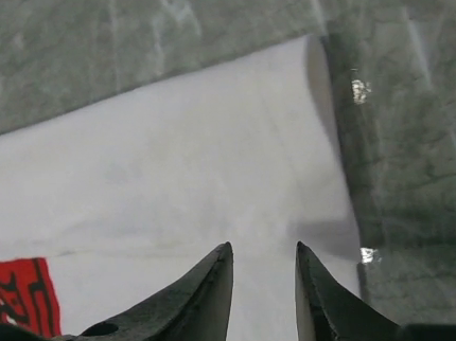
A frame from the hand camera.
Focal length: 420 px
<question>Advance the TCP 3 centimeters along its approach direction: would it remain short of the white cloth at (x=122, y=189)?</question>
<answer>Yes</answer>
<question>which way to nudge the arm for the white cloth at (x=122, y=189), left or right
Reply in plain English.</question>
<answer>Left!</answer>
